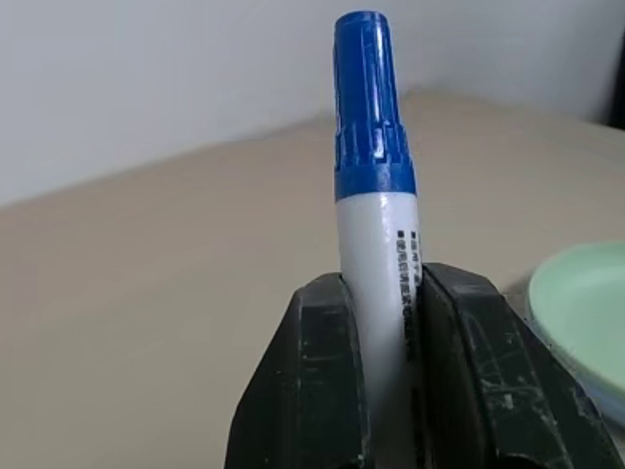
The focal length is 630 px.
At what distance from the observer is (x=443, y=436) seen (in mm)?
79

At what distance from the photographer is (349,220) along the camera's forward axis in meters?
0.10

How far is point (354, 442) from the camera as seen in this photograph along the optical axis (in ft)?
0.20

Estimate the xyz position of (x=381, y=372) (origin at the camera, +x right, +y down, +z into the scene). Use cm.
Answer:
(1.0, 2.0, 9.1)

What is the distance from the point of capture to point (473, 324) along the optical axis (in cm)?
7.6

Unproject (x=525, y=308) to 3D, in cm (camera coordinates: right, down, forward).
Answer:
(12.6, 4.4, 37.3)

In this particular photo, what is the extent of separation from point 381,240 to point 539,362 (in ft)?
0.11

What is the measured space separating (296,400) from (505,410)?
0.84 inches

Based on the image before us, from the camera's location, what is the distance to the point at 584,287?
1.306ft

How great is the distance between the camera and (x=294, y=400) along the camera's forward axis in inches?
2.60

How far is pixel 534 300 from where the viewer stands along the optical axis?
0.37 metres

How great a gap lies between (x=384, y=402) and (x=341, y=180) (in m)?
0.04

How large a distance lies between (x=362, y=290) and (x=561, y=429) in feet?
0.13

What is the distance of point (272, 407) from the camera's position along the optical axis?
6.8 cm

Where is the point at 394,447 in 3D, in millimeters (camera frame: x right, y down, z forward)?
(11, 30, 88)

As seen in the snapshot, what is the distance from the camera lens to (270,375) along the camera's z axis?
0.07m
